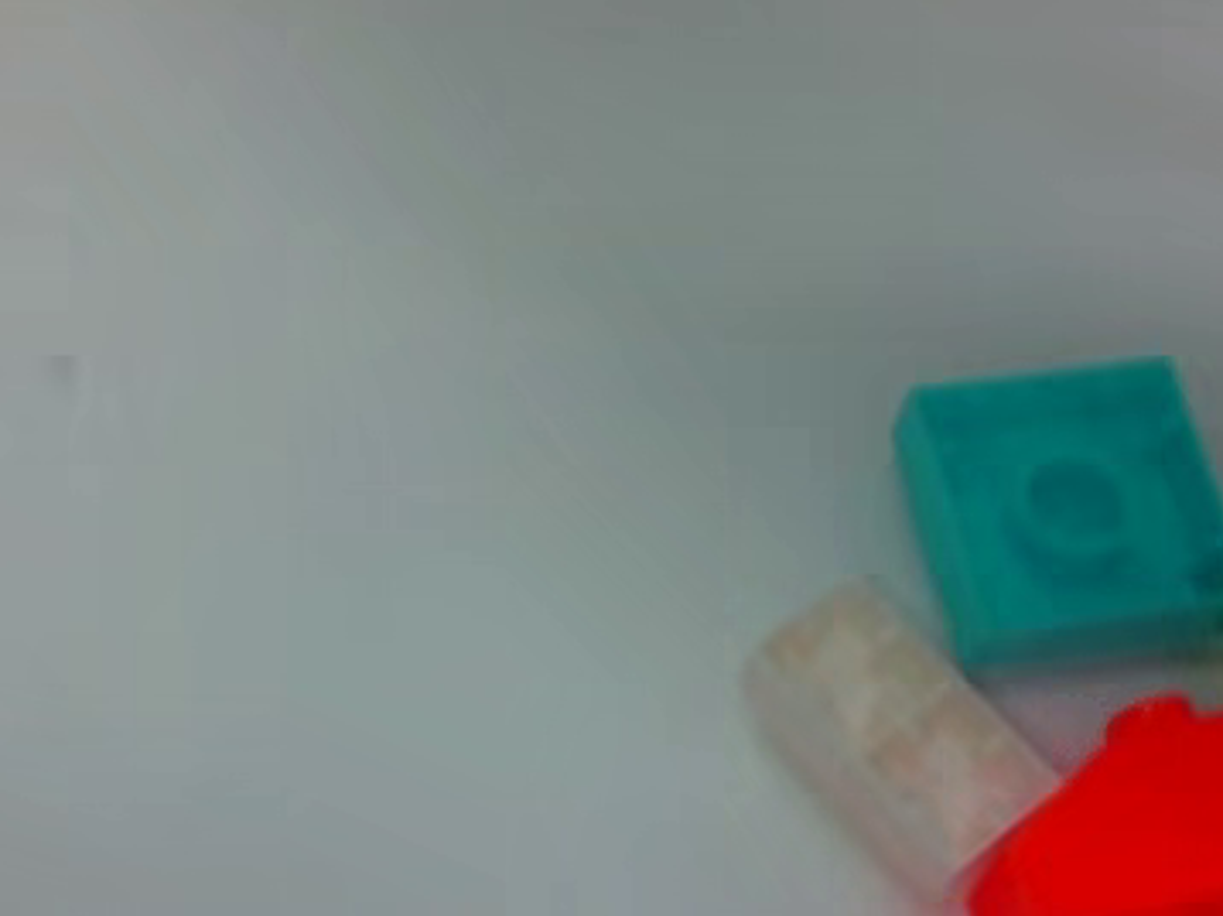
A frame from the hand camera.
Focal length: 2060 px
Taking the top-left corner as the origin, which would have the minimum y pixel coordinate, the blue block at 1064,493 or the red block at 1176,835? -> the blue block
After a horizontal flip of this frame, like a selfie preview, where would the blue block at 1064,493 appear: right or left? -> left
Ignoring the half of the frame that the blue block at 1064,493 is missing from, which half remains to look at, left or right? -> right
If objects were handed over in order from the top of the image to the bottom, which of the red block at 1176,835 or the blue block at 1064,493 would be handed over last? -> the red block
